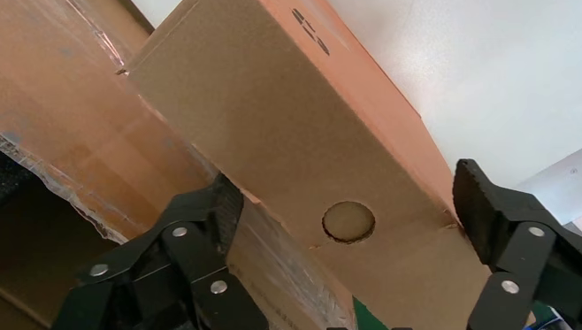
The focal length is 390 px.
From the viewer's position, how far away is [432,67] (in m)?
0.322

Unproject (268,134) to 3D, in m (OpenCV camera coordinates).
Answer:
(-0.007, -0.010, 0.128)

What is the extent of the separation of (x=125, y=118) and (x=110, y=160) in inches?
1.53

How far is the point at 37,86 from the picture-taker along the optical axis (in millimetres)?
197

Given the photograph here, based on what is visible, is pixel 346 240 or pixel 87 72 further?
pixel 87 72

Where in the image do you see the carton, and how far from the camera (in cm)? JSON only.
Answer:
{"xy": [29, 54], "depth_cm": 20.4}

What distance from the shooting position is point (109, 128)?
22.5 centimetres

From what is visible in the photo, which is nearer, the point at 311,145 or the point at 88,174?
the point at 311,145

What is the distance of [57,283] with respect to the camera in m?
0.410

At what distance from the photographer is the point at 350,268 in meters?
0.151

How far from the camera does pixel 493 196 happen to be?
12.6 cm

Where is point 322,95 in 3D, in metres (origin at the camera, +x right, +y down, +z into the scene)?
(0.010, -0.021, 0.118)

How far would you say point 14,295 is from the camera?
37.5 centimetres

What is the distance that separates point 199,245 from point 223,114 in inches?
1.66

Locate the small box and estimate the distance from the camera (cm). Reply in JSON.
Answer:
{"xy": [295, 98], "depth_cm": 12.0}

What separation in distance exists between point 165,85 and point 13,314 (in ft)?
1.191

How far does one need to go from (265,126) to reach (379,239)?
0.198 feet

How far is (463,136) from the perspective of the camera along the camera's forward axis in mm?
352

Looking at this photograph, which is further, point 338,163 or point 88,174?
point 88,174
